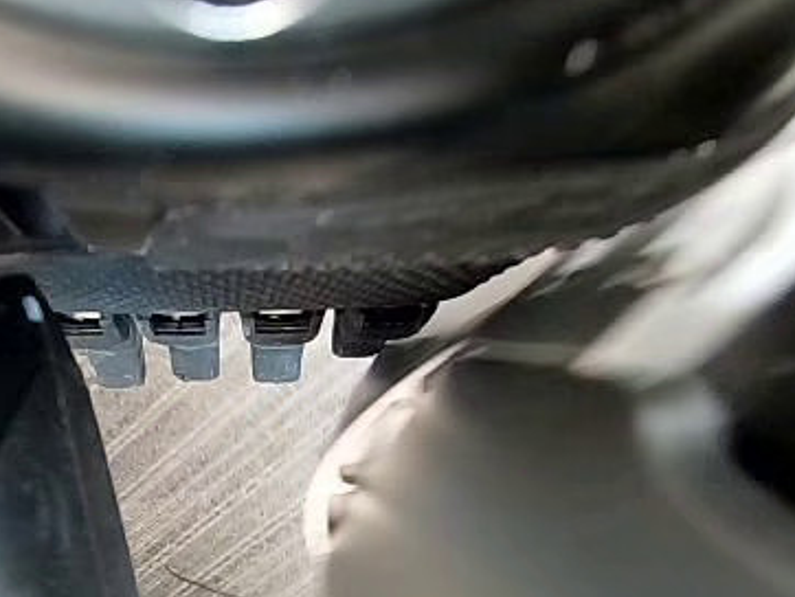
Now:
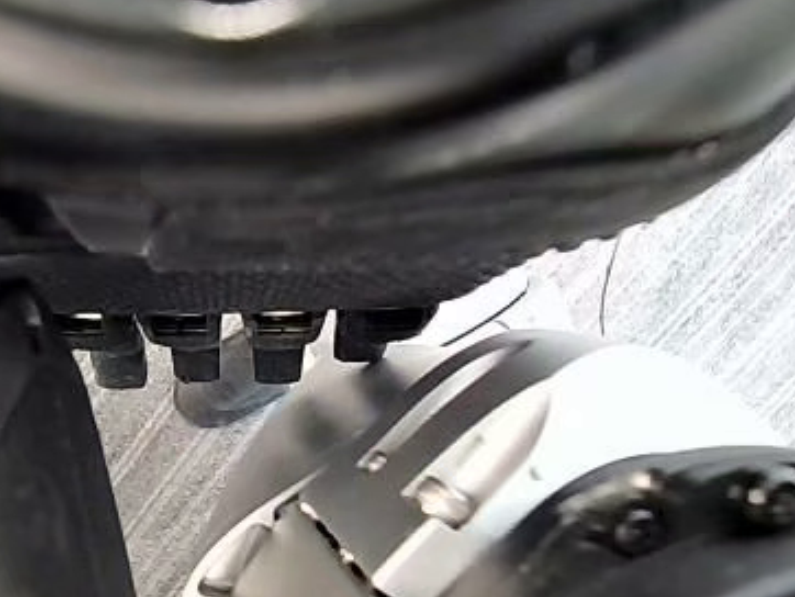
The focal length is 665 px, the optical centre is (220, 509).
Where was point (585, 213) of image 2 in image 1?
on the gripper
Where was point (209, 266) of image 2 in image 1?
on the gripper
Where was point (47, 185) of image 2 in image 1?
on the gripper
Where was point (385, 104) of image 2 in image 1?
on the gripper
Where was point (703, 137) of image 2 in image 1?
on the gripper
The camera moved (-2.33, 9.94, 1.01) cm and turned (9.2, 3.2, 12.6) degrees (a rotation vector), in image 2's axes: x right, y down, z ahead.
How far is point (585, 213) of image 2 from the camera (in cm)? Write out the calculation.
Same point in image 1: it moves with the camera, so can't triangulate
Depth by eye ~ 5.2 cm
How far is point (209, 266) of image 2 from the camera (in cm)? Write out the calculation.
Same point in image 1: it moves with the camera, so can't triangulate
Depth by eye ~ 6.1 cm
